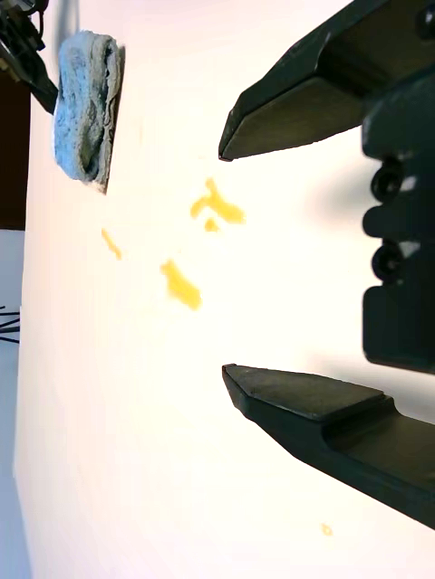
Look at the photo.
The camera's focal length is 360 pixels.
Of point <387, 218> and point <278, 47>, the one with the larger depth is point <278, 47>.
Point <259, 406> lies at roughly 9 centimeters from the camera.
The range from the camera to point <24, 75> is 44 centimeters.
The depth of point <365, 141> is 7 centimeters.
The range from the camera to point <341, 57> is 8 centimeters.
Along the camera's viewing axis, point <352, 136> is 15 centimeters out.
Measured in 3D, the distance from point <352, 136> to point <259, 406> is 12 centimeters.
